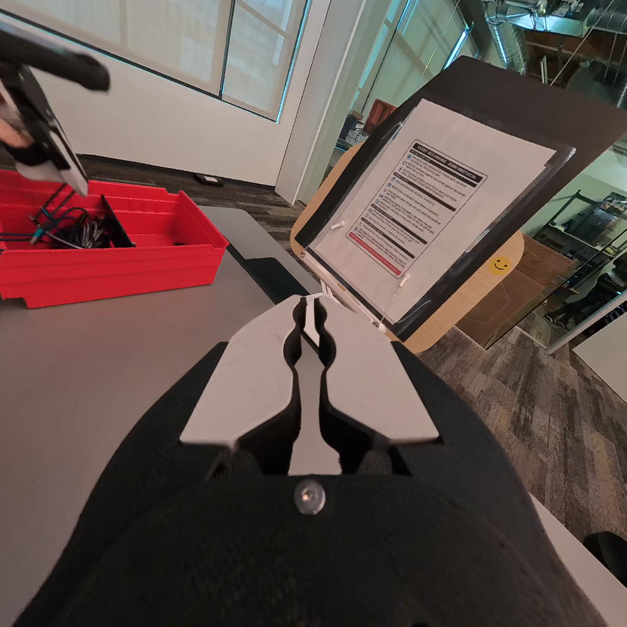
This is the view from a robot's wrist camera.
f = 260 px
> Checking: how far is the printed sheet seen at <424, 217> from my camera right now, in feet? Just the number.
1.3
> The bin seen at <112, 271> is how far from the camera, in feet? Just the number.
1.3
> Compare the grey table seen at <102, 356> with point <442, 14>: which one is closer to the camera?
grey table seen at <102, 356>
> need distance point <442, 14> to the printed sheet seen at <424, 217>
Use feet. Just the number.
17.3
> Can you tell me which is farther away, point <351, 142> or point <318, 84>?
point <351, 142>
